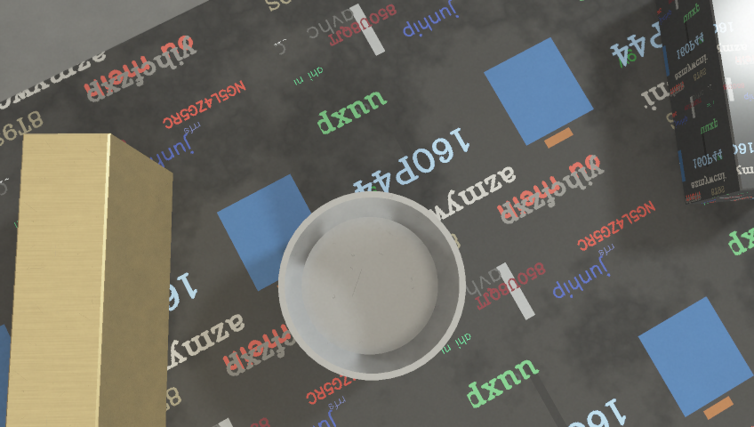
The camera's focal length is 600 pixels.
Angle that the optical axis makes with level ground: 82 degrees
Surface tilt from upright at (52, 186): 90 degrees
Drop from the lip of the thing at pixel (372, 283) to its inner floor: 4.7 cm
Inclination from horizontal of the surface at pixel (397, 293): 0 degrees
